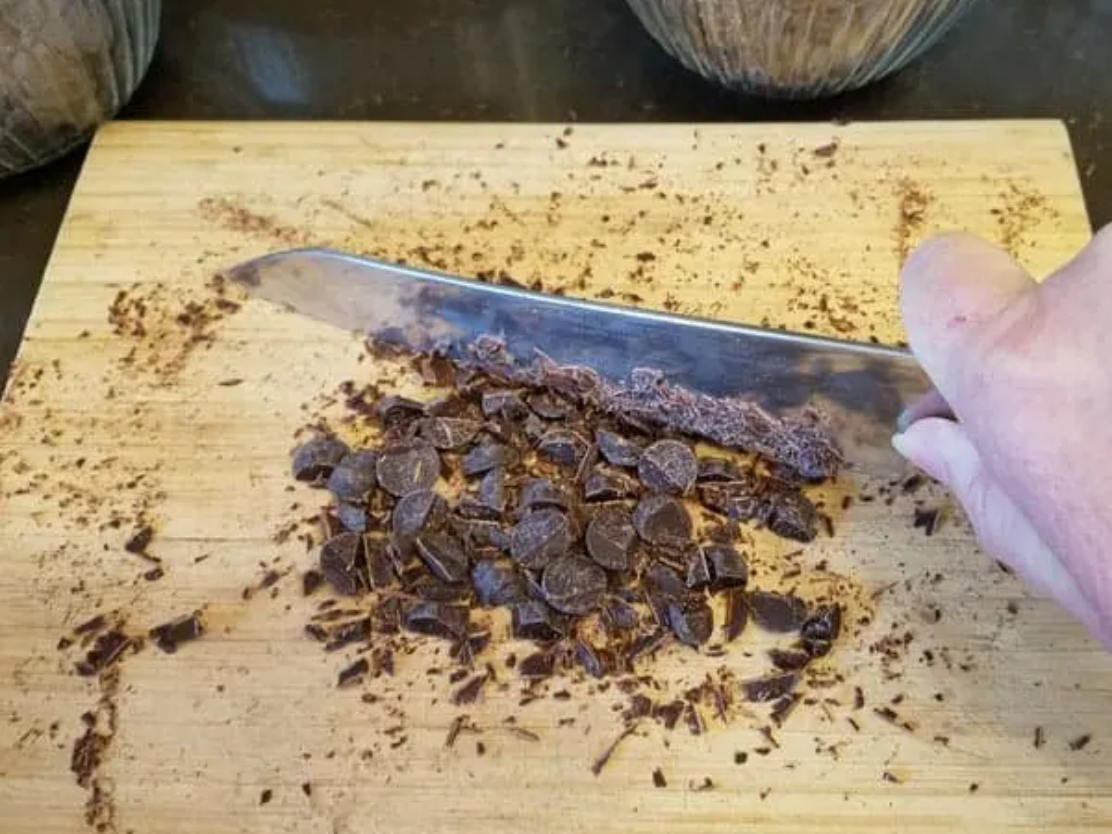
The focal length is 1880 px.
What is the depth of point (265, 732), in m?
0.47
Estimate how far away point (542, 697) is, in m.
0.48
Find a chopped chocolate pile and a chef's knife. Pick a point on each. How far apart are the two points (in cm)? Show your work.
Chopped chocolate pile: at (551, 540), depth: about 49.6 cm
Chef's knife: at (608, 343), depth: about 52.1 cm
Gap across the image: about 5.5 cm
Depth gap = 52.1 - 49.6 = 2.5 cm
Distance = sqrt(gap across the image^2 + depth gap^2) = sqrt(5.5^2 + 2.5^2) = 6.0 cm
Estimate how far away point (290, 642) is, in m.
0.49
